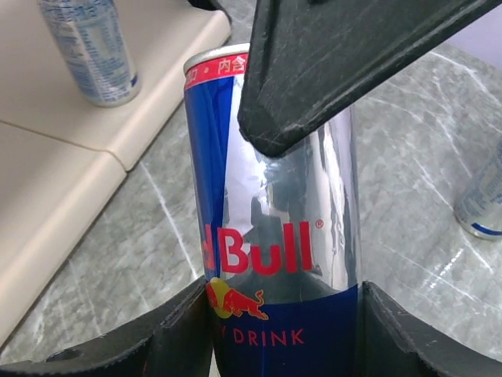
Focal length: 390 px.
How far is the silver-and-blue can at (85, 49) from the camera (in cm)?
30.2
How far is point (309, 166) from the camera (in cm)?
10.5
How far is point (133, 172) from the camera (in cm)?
34.2
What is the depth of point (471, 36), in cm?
50.1
